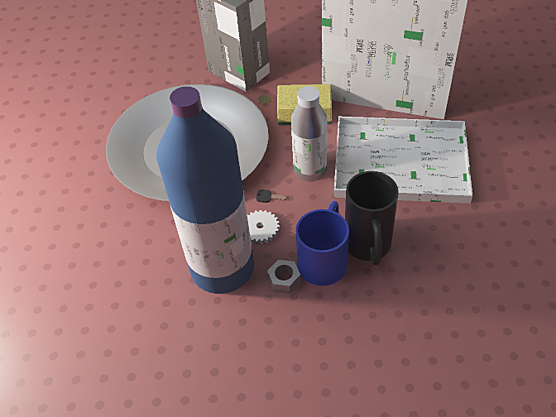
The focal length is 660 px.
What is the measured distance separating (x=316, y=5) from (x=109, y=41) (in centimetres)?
39.6

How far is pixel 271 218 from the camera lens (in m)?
0.947

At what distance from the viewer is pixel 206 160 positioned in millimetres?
696

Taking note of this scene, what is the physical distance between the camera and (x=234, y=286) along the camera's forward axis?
88.0 centimetres

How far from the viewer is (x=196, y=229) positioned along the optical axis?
77.3cm

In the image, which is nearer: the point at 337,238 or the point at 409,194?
the point at 337,238

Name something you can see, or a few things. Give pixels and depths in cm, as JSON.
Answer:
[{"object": "gear", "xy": [267, 228], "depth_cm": 93.6}, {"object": "bottle", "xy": [309, 136], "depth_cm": 92.1}, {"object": "tray", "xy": [406, 156], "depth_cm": 101.4}, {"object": "mug", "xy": [371, 221], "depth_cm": 83.2}]

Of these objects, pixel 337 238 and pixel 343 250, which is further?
pixel 337 238

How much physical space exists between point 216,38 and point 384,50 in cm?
28.0

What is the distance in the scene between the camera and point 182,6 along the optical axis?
129.1cm

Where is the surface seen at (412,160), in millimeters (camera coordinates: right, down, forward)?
(208, -75, 1010)

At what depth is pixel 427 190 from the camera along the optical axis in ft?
3.184

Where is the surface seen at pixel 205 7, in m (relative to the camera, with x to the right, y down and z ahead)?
(-0.114, -0.317, 1.049)

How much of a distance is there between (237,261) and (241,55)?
388mm

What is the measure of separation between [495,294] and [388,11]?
0.426 metres

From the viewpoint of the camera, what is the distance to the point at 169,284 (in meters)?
0.899

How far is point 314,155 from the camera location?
0.953 metres

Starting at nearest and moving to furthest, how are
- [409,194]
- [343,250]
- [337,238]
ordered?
[343,250], [337,238], [409,194]
